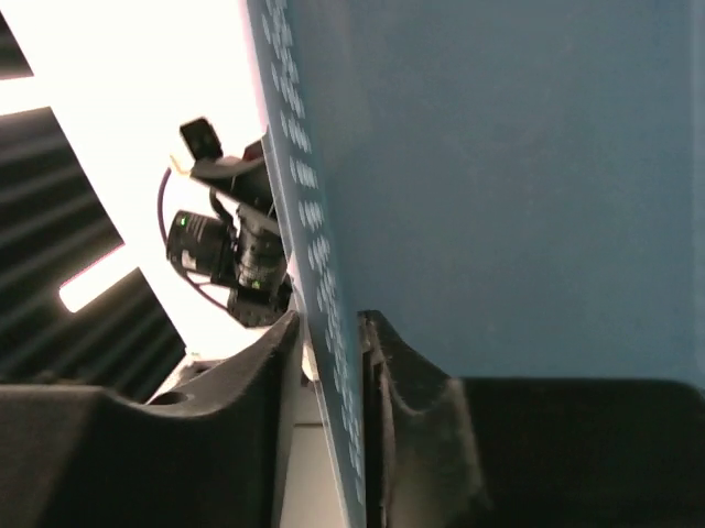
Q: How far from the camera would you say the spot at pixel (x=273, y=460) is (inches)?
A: 3.8
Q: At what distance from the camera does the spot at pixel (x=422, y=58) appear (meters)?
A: 0.191
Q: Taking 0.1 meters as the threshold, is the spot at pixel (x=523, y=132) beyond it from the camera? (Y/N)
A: Y
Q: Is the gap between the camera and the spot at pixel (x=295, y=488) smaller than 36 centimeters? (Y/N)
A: N
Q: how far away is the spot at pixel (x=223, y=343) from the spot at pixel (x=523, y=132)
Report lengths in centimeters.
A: 90.3
